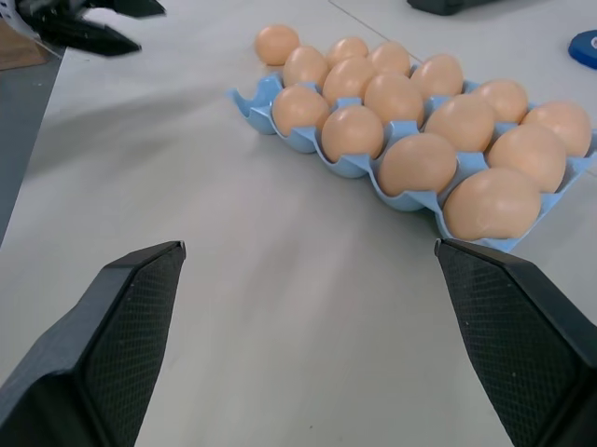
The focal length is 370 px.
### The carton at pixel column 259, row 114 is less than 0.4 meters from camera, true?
Yes.

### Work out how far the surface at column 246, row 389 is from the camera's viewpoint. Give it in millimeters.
165 millimeters.

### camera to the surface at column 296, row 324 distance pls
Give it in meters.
0.185 meters.

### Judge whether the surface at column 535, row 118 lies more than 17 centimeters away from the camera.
Yes.

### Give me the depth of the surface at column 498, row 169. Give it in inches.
7.4 inches.

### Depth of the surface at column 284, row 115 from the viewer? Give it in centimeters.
26.0 centimeters.

